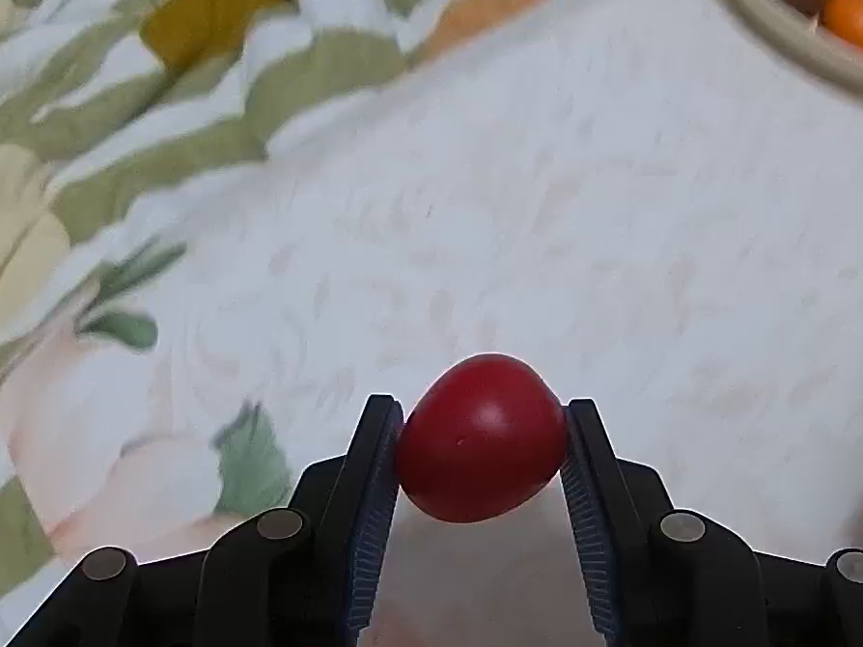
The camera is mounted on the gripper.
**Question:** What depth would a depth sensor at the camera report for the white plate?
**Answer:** 30.4 cm

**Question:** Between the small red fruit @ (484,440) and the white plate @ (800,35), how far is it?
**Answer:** 32.5 cm

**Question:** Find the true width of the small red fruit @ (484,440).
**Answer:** 3.4 cm

